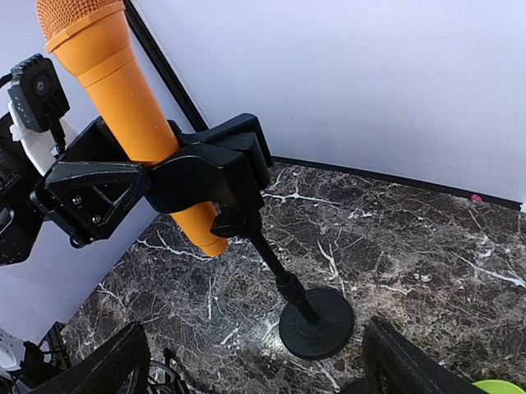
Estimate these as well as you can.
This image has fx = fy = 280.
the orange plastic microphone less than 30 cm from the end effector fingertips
yep
